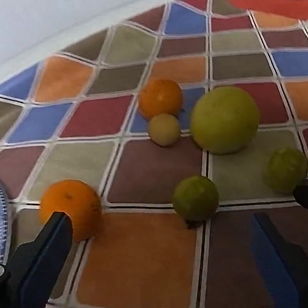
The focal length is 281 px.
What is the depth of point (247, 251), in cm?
14.9
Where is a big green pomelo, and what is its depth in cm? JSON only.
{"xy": [224, 120], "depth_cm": 18.5}
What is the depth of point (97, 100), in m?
0.310
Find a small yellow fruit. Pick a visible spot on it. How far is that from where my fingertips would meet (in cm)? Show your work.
Where the fingertips would meet: pixel (157, 215), depth ≈ 13.1 cm
Small yellow fruit: pixel (164, 129), depth ≈ 22.0 cm
Ahead = object depth − fingertip depth = 22.0 − 13.1 = 8.9 cm
Right of the fingertips ≈ 0.5 cm
Down from the fingertips ≈ -4.5 cm
Distance = √(ahead² + right² + down²) = √(8.9² + 0.5² + (-4.5)²) = 10.0 cm
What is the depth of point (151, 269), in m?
0.152
